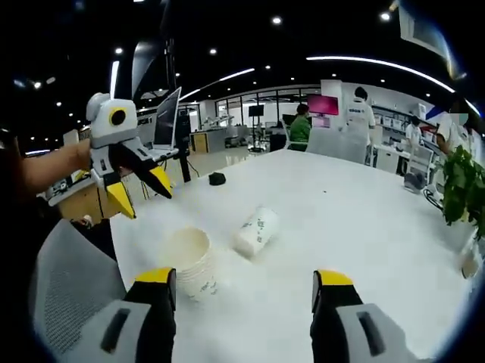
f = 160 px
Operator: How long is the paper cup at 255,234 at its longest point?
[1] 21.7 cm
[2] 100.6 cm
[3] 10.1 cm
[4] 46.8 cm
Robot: [3] 10.1 cm
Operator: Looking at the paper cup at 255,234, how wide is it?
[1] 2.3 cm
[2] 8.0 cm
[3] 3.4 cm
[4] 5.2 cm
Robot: [4] 5.2 cm
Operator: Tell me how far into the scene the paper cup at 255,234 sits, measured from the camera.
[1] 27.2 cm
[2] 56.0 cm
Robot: [1] 27.2 cm
